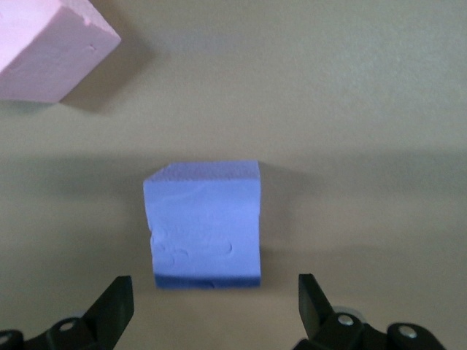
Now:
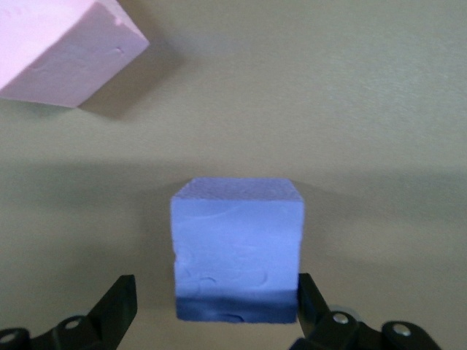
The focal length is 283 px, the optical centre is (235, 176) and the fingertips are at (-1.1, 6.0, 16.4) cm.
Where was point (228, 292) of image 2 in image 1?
[199, 262]
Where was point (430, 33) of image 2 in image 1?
[383, 18]
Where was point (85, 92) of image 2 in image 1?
[64, 88]
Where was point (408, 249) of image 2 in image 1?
[371, 221]
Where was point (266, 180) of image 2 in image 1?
[235, 162]
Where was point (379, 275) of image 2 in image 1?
[345, 245]
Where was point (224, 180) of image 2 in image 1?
[197, 164]
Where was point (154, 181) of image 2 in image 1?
[135, 168]
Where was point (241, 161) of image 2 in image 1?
[213, 146]
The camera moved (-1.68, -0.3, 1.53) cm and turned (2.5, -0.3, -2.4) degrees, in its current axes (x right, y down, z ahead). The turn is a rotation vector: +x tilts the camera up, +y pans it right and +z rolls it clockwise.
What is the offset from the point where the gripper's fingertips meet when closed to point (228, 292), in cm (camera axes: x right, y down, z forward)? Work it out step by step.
Same point in image 1: (199, 262)
Lens distortion: small
Corrected for the turn = (199, 262) rotated by (-2.5, 0.3, 2.4) degrees = (196, 274)
Shift in x = 196 − 228 = -32 px
Pixels from centre = 196 − 235 = -39 px
Depth = (focal length × move right − pixels from centre × move ahead) ÷ shift = (283 × (-1.68) − (-39) × 1.53) ÷ (-32) = (-475.44 − (-59.67)) ÷ (-32) = -415.77 ÷ (-32) = 13.0 cm
Right of the camera = (x − centre x) × depth ÷ focal length = (228 − 235) × 13.0 ÷ 283 = -0.3 cm
Down from the camera = (y − centre y) × depth ÷ focal length = (292 − 176) × 13.0 ÷ 283 = 5.3 cm
From the fingertips = (right, down, depth) − fingertips = (-0.3, 5.3, 13.0) − (-1.1, 6.0, 16.4) = (0.8, -0.7, -3.4) cm
If I closed now, would that point be between the fingertips? maybe
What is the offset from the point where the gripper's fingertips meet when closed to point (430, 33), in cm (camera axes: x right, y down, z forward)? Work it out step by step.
Same point in image 1: (383, 18)
Lens distortion: small
Corrected for the turn = (383, 18) rotated by (-2.5, 0.3, 2.4) degrees = (388, 40)
Shift in x = 388 − 430 = -42 px
Pixels from centre = 388 − 235 = 153 px
Depth = (focal length × move right − pixels from centre × move ahead) ÷ shift = (283 × (-1.68) − 153 × 1.53) ÷ (-42) = (-475.44 − 234.09) ÷ (-42) = -709.53 ÷ (-42) = 16.9 cm
Right of the camera ≈ 11.8 cm
Down from the camera ≈ -8.6 cm
From the fingertips = (right, down, depth) − fingertips = (11.8, -8.6, 16.9) − (-1.1, 6.0, 16.4) = (12.9, -14.6, 0.5) cm
If I closed now, would that point be between the fingertips? no
